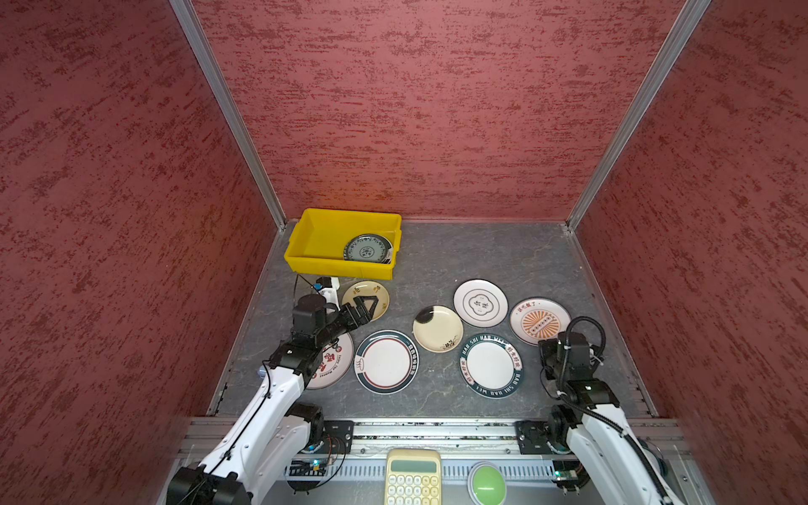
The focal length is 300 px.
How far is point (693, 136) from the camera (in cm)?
75.2
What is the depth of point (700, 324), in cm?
72.0
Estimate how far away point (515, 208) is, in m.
1.234
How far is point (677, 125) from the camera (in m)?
0.797
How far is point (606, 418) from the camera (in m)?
0.550
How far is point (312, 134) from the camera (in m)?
0.992
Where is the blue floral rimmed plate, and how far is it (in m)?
(361, 248), 1.138 m
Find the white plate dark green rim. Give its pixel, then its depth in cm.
(388, 258), 110.5 cm
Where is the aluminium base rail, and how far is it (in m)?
(457, 446), 0.743 m
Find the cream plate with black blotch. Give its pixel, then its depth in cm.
(436, 329), 93.8 cm
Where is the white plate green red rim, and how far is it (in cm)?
(386, 362), 86.9 cm
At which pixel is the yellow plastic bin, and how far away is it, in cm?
(319, 238), 118.3 cm
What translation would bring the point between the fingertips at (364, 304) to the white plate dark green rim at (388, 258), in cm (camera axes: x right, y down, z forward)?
3.9, -11.6, 28.5
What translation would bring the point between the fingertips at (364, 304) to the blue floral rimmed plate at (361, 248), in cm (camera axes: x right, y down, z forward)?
-6.4, -15.3, 31.8
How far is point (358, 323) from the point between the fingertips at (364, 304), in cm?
10.6
